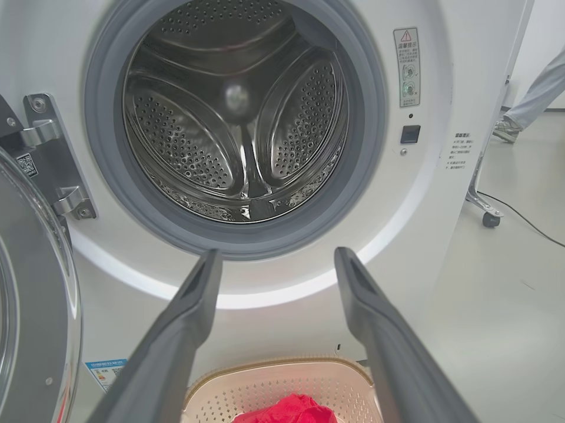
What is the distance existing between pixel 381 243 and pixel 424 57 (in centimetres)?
22.9

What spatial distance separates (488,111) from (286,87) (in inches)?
9.07

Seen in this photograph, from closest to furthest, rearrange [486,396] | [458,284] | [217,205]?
[217,205], [486,396], [458,284]

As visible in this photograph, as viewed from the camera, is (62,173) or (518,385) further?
(518,385)

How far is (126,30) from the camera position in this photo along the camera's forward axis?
0.263 m

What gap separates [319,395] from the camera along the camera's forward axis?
0.445m

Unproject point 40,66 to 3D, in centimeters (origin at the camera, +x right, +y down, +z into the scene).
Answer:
(-22.3, -13.5, 25.4)

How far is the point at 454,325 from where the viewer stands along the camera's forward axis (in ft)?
2.358

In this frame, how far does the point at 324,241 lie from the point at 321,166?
0.353 feet

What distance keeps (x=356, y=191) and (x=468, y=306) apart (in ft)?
2.127

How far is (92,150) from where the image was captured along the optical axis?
0.302 metres

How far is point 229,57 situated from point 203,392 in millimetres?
456

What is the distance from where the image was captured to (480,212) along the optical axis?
126.4 centimetres

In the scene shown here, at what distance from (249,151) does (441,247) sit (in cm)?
31.3

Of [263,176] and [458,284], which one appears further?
[458,284]

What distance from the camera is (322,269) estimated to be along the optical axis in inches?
16.76

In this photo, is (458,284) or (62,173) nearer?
(62,173)

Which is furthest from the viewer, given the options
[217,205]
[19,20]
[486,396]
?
[486,396]

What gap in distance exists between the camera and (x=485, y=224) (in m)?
1.145

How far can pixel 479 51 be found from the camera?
0.286m

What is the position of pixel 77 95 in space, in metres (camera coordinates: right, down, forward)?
(-0.200, -0.114, 0.271)

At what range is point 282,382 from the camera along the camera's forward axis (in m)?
0.447

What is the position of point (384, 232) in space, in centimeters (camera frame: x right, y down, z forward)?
(14.0, 3.0, 39.8)
